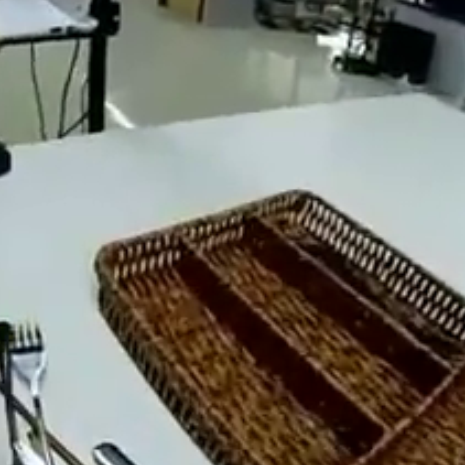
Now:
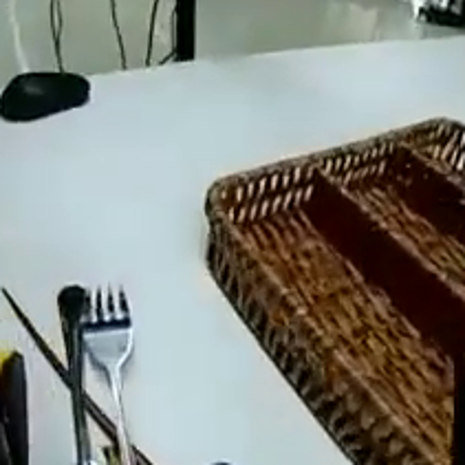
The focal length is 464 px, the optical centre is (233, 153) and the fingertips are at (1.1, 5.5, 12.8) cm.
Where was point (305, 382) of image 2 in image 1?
[163, 389]
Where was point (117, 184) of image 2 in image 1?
[32, 243]
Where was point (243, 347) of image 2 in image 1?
[123, 364]
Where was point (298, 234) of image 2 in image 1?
[169, 285]
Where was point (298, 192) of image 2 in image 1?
[169, 254]
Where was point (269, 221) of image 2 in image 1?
[147, 275]
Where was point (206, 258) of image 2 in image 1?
[97, 301]
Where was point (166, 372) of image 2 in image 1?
[68, 382]
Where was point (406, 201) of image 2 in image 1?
[259, 259]
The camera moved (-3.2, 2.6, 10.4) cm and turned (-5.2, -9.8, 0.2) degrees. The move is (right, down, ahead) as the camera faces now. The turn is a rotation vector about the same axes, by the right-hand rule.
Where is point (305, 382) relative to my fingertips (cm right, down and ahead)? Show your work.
In image 1: (163, 389)
Lens distortion: too large to triangulate
Depth by eye ≈ 20.8 cm
Right of the camera ≈ 3.6 cm
Down from the camera ≈ 11.4 cm
Offset = (right, down, depth) - fingertips = (3.6, 11.4, 20.8) - (1.1, 5.5, 12.8) = (2.5, 5.9, 8.0) cm
Between the fingers? no
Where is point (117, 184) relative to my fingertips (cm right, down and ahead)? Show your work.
In image 1: (32, 243)
Lens distortion: too large to triangulate
Depth by eye ≈ 36.2 cm
Right of the camera ≈ -9.2 cm
Down from the camera ≈ 2.5 cm
Offset = (right, down, depth) - fingertips = (-9.2, 2.5, 36.2) - (1.1, 5.5, 12.8) = (-10.3, -3.0, 23.4) cm
Between the fingers? no
